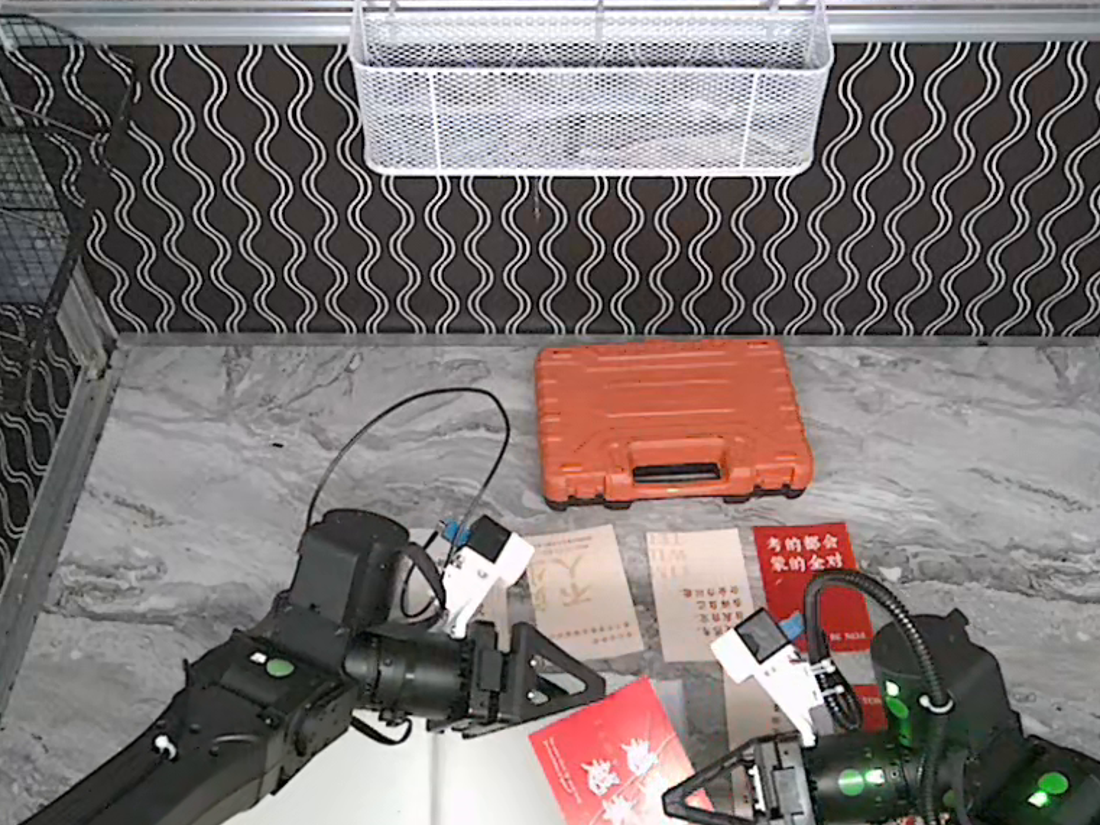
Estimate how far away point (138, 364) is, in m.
1.214
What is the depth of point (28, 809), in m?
0.895
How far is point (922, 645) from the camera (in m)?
0.588
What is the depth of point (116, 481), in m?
1.109
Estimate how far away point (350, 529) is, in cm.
67.3
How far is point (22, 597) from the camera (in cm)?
107.2
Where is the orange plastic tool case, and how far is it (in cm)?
(642, 425), 110.4 cm
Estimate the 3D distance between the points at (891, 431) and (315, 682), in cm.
74.6
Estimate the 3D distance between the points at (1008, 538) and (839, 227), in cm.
37.0
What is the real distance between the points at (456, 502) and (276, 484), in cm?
18.7
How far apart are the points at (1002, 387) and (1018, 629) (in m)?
0.306
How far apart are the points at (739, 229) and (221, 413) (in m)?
0.595
